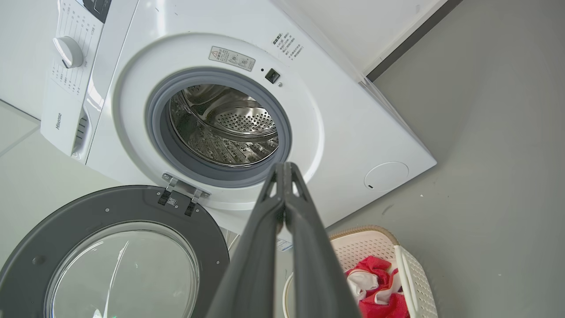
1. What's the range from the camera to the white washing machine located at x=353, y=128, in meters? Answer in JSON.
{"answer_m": 0.48}
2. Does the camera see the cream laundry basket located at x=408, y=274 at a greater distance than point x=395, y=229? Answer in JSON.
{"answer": false}
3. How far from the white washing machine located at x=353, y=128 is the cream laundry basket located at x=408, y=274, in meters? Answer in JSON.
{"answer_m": 0.29}
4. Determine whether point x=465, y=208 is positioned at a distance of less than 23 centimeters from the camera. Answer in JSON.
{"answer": false}
